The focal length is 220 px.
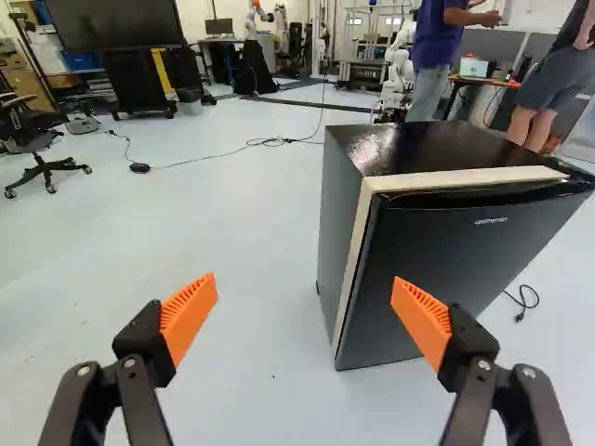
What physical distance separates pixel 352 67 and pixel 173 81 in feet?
12.804

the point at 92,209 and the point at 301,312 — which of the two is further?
the point at 92,209

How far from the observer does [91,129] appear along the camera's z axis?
3169 mm

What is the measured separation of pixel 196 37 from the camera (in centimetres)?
536.1

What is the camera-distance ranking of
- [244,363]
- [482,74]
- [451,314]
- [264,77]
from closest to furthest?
[451,314] < [244,363] < [482,74] < [264,77]

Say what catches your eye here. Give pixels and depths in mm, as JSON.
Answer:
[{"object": "laptop", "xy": [474, 68], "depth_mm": 2248}, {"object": "fridge", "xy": [456, 269], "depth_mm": 521}]

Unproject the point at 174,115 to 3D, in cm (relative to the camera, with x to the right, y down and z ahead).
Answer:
(-227.5, -202.6, 382.4)

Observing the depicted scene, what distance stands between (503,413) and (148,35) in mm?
4344

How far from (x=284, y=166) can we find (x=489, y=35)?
2542mm

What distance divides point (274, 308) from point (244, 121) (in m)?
3.368

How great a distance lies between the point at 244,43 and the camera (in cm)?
462.9

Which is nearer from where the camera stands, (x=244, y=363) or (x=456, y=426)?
(x=456, y=426)

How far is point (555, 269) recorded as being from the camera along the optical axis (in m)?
1.295

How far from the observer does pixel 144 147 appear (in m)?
2.689

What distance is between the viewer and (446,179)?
41.7 cm

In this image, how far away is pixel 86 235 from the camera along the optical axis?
58.23 inches

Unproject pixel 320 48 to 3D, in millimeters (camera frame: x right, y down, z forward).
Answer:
(438, -5490, 6557)

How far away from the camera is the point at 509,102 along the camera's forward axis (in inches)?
100.64
